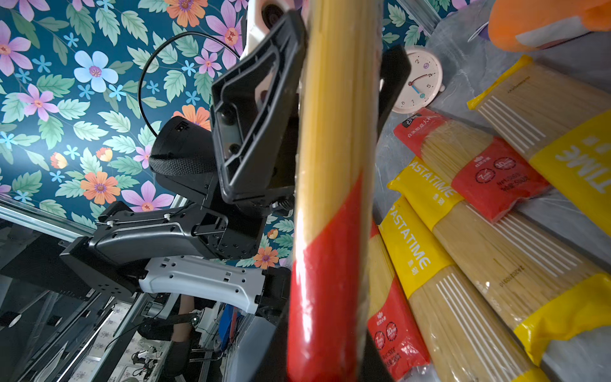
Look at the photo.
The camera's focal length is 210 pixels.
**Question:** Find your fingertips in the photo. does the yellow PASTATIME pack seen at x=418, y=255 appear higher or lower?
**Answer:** Higher

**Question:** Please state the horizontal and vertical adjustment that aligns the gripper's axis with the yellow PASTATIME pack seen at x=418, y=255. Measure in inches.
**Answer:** Right 5.6 inches; down 5.3 inches

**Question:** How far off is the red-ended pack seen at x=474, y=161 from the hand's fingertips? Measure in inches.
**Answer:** About 11.7 inches

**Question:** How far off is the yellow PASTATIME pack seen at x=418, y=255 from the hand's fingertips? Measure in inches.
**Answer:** About 10.1 inches

